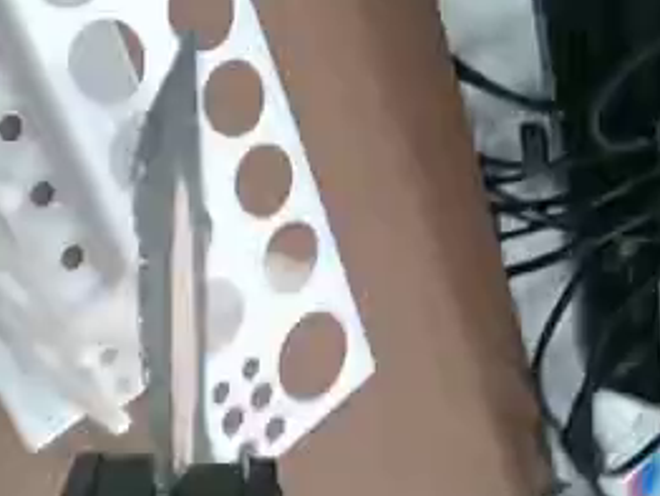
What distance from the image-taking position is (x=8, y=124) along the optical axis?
33.5 cm

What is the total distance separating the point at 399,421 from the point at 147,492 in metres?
0.38

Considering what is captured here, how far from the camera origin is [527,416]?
574 mm

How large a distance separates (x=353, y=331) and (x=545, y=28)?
27.6 centimetres

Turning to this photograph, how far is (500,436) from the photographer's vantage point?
55.9 cm

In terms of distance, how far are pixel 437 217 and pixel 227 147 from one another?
0.23 m

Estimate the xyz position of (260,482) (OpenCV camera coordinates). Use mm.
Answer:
(-10, 34, 142)

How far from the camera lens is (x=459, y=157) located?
497 millimetres

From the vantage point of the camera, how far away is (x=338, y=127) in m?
0.44

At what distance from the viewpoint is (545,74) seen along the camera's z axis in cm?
54.7

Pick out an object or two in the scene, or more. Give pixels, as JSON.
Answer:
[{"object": "white rack", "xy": [104, 64]}]

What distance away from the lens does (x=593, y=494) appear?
59.1 centimetres

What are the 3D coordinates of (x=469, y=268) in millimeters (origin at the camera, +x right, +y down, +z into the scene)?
(71, 10, 518)

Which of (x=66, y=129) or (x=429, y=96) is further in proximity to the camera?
(x=429, y=96)

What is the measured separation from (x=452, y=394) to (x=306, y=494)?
4.06 inches

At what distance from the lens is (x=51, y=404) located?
0.36m
